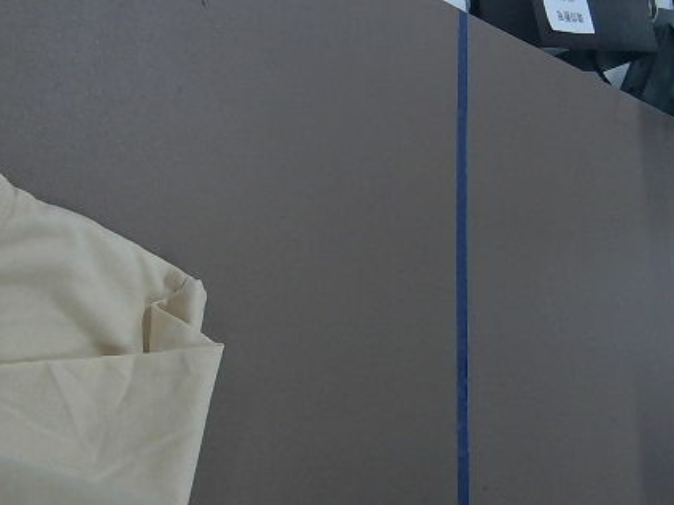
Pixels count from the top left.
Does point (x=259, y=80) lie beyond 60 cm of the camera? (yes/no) no
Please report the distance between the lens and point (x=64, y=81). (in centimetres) roughly 35.5 cm
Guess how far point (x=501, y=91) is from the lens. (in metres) roughly 0.579 m
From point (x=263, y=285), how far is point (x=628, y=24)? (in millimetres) roughly 603 mm
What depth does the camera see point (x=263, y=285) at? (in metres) roughly 0.412 m
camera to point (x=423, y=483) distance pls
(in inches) roughly 18.3 in
